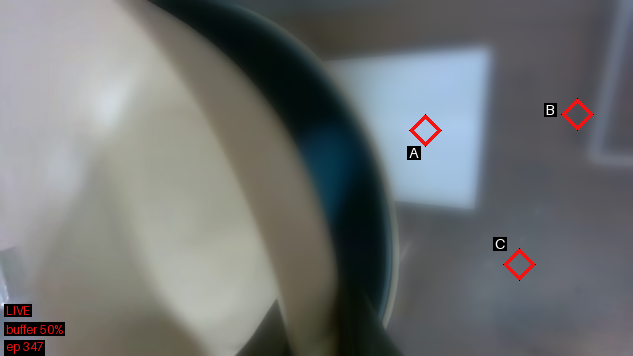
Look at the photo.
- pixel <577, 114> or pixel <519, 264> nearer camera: pixel <577, 114>
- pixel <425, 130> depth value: 15.7 centimetres
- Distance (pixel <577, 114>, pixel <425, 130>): 6.0 centimetres
